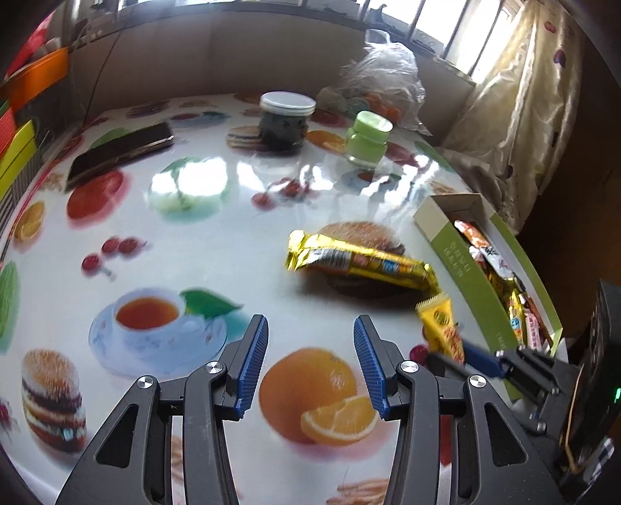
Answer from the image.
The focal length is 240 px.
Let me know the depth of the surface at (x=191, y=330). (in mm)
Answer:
139 mm
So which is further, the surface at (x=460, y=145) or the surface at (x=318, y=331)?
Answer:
the surface at (x=460, y=145)
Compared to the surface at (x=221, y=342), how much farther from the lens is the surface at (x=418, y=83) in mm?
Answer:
187 mm
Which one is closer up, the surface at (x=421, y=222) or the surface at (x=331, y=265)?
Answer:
the surface at (x=331, y=265)
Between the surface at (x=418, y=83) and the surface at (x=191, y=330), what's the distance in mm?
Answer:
514 mm
